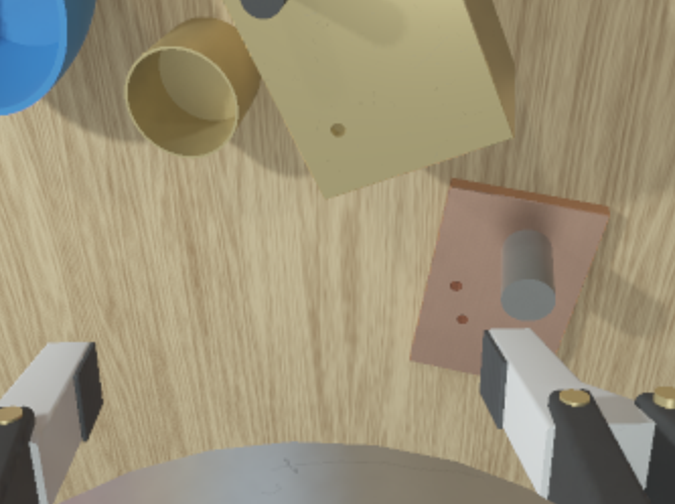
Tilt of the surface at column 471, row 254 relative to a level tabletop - 0°
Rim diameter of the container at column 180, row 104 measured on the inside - 50 millimeters
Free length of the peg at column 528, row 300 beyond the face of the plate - 42 millimeters
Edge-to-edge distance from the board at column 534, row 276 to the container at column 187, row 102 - 104 millimeters
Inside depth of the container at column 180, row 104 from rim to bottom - 38 millimeters
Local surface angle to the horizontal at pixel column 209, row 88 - 0°
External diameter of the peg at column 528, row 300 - 24 millimeters
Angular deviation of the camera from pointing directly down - 35°
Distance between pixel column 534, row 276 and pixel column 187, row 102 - 186 millimeters
